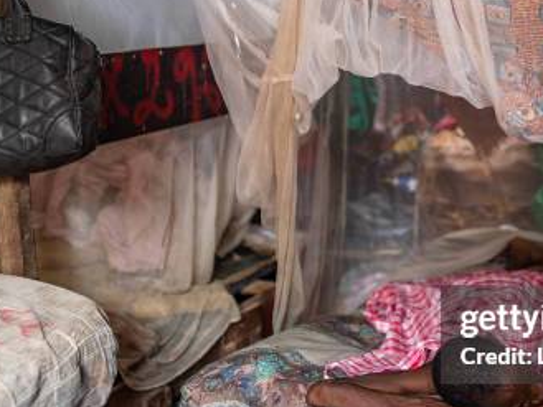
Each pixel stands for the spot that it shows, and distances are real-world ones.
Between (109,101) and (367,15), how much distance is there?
892mm

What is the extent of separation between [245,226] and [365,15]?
6.42 ft

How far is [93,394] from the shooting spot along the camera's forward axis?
2001mm

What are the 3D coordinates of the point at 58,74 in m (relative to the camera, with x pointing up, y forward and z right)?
(0.30, 1.89, -0.49)

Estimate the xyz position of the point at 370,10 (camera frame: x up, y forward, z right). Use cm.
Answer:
(48, 198, 25)

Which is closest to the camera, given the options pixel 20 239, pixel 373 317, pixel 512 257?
pixel 20 239

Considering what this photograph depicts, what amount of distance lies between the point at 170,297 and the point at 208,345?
25cm

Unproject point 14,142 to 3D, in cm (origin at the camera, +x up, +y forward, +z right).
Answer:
(14, 189, -59)

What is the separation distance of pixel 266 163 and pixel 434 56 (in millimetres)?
599

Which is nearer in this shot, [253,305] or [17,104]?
[17,104]

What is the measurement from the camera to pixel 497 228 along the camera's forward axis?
4217 millimetres

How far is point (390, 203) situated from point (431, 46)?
2504 millimetres

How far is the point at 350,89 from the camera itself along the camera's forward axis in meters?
4.15

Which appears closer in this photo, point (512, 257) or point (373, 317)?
point (373, 317)

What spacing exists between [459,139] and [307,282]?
58.7 inches

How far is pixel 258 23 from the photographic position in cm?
223

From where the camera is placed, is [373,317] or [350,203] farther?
[350,203]

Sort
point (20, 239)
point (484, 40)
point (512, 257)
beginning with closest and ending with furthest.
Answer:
1. point (484, 40)
2. point (20, 239)
3. point (512, 257)

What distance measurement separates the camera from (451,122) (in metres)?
4.48

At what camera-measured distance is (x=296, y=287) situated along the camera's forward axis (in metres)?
2.73

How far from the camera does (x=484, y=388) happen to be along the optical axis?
7.06 feet

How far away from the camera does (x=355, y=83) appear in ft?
14.0

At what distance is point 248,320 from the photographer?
132 inches
